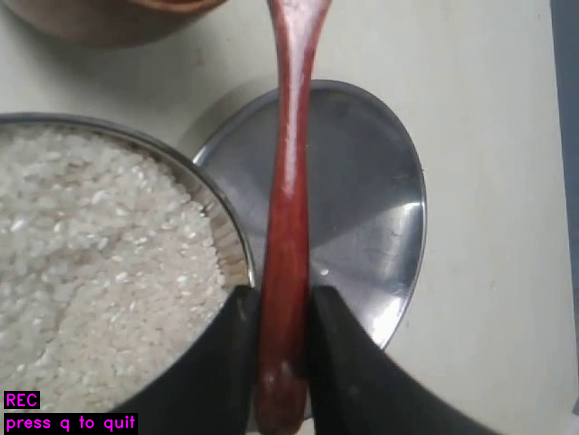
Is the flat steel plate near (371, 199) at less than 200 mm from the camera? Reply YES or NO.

NO

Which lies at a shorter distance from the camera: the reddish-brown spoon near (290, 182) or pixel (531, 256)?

reddish-brown spoon near (290, 182)

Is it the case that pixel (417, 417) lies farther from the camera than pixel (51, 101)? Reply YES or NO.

NO

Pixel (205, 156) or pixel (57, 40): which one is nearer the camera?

pixel (57, 40)

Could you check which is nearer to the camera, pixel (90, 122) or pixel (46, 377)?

pixel (90, 122)

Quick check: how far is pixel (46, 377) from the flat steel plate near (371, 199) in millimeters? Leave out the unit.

205

